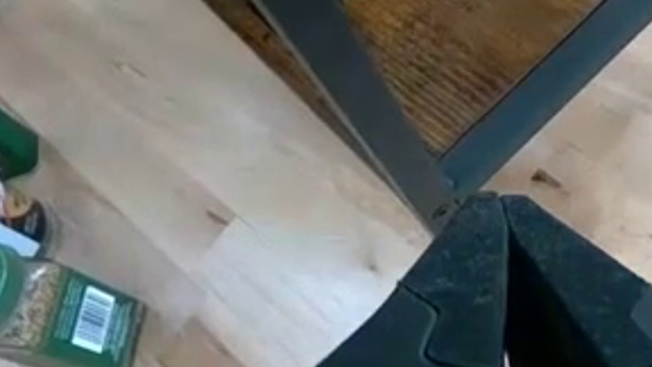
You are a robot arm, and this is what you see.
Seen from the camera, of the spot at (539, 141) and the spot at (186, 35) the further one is the spot at (186, 35).
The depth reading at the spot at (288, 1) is 16 cm.
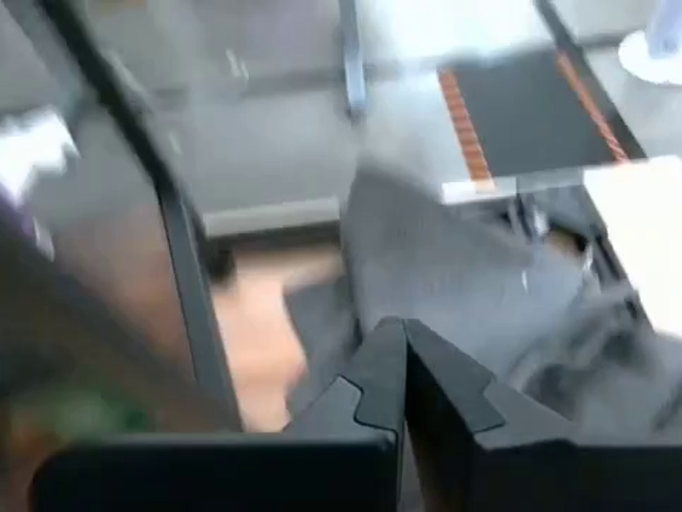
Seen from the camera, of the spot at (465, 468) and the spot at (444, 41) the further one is the spot at (444, 41).
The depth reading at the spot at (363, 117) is 179 cm.
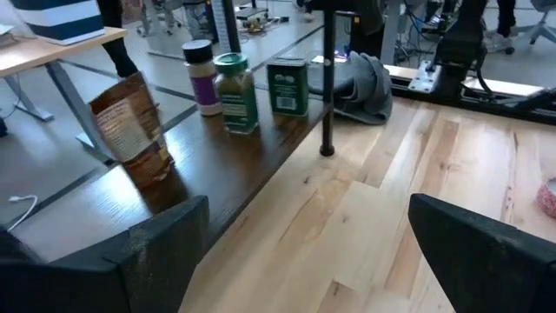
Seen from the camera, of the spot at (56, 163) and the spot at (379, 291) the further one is the spot at (56, 163).
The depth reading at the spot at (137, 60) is 352 cm.
